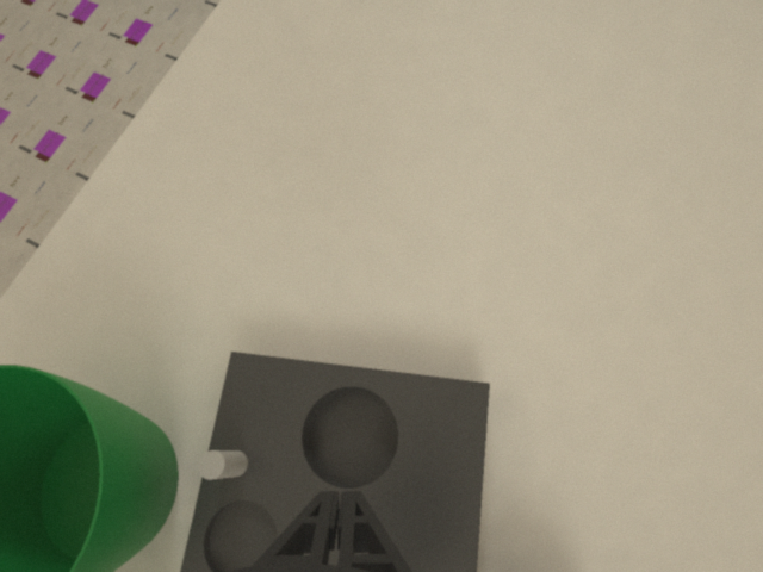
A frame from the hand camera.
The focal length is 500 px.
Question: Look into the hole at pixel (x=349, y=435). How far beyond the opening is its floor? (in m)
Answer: 0.02

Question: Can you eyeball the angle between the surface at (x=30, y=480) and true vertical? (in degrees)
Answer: 12

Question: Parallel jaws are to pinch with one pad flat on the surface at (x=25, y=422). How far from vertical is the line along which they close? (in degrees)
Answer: 80

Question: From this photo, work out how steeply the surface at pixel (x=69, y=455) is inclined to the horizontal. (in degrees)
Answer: 0

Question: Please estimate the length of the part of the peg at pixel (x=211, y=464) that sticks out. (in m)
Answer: 0.03

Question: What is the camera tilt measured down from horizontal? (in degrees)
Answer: 71

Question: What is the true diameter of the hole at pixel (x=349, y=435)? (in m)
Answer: 0.05

